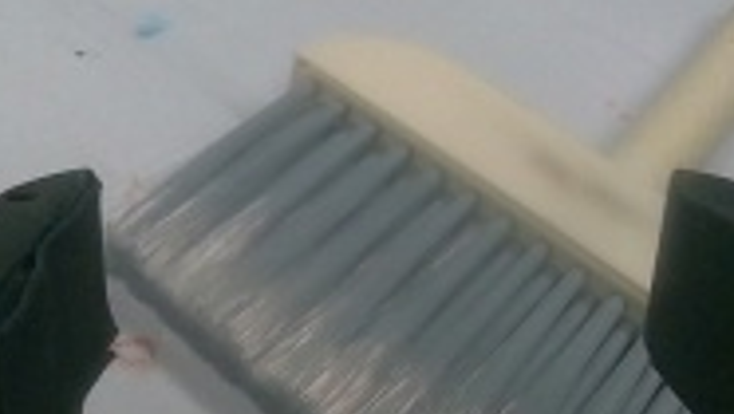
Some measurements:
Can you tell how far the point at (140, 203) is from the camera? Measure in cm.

18.8 centimetres

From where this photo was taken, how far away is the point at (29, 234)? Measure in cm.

8.0 centimetres

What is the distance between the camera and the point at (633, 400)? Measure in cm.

18.3 centimetres

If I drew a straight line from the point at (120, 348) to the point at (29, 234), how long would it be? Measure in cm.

9.6 centimetres

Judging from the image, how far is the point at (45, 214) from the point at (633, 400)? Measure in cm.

13.8 centimetres

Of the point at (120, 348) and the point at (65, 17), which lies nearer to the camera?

the point at (120, 348)

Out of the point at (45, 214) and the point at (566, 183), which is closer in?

the point at (45, 214)

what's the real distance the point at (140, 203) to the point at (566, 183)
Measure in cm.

9.4 centimetres

